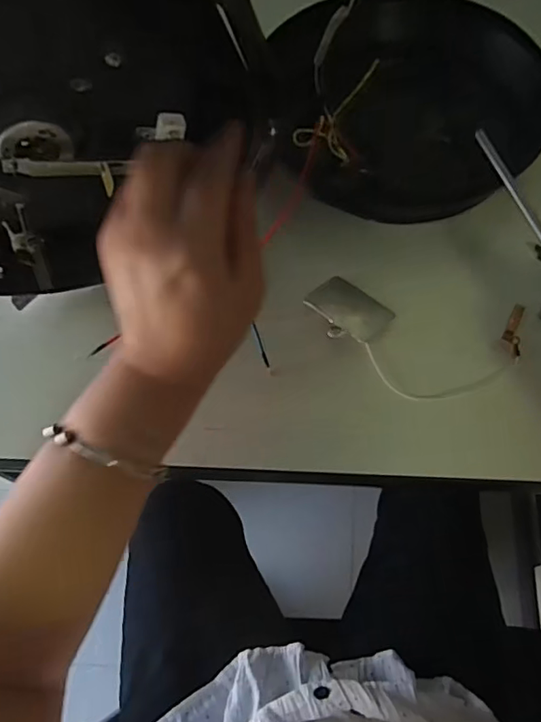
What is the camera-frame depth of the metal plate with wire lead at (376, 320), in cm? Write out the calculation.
Opposite edges: (303, 303), (519, 338)
True size parallel to the image plane ~ 16.3 cm
Size in pixels = sqrt((519 - 303)**2 + (338 - 303)**2) = 219 px
Focal length ~ 510 px
Depth = focal length * true size / size in pixels = 510 * 16.3 / 219 = 38.0 cm
